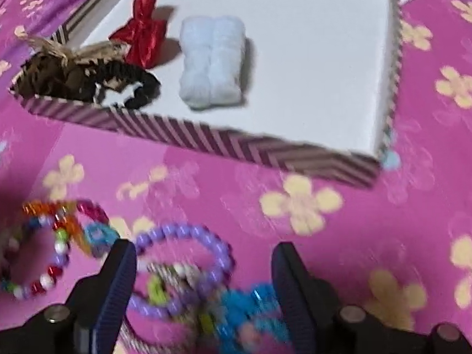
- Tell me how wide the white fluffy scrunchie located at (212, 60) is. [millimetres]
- 43mm.
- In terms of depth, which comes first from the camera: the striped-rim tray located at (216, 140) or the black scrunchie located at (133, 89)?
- The striped-rim tray.
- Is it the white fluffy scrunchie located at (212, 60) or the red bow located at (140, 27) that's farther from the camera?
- The red bow.
